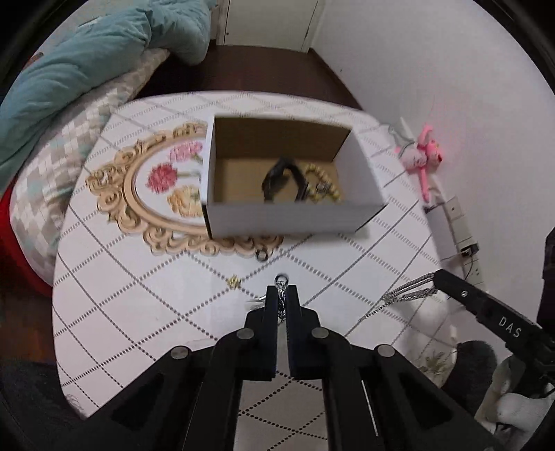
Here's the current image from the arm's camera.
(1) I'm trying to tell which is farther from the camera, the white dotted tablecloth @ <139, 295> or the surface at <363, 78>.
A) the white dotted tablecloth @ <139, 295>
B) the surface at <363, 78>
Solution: B)
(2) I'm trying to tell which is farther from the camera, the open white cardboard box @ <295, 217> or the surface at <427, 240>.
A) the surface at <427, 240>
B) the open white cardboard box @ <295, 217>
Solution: A)
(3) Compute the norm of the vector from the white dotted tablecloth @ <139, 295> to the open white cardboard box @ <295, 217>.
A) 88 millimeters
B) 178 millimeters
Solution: B)
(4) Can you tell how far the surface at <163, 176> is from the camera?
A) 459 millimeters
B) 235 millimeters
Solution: B)
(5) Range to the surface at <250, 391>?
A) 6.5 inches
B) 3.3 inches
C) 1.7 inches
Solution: A)
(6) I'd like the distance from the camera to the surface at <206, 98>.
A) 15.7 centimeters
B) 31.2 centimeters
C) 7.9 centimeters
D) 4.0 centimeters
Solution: B)
